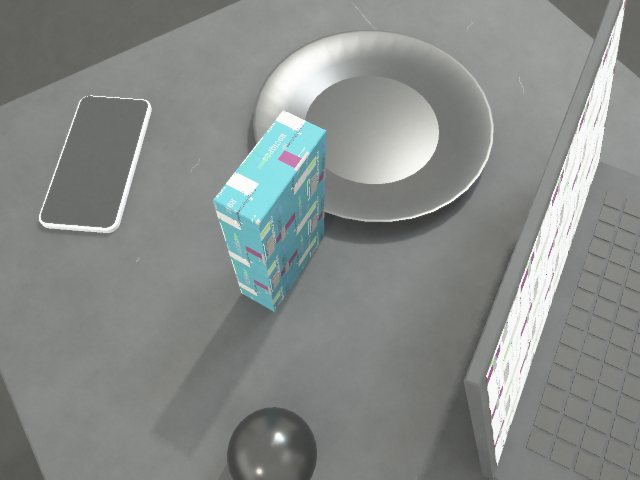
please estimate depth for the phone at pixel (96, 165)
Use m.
0.576 metres.
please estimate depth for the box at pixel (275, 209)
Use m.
0.386 metres.
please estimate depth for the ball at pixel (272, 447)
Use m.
0.401 metres.
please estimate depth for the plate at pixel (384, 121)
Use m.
0.608 metres.
